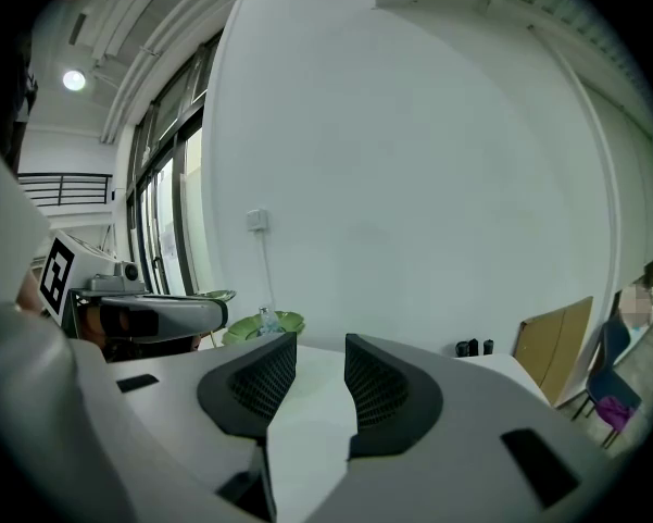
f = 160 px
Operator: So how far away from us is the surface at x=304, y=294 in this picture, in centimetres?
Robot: 66.2 cm.
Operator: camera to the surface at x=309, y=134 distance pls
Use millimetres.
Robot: 540 mm.
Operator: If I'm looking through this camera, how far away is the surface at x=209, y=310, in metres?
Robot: 0.110 m.
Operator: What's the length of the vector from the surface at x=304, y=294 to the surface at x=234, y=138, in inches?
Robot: 33.3 in.
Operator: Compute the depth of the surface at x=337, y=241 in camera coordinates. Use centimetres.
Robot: 58.2 cm.
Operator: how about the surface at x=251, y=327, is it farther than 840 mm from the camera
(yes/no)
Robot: No.
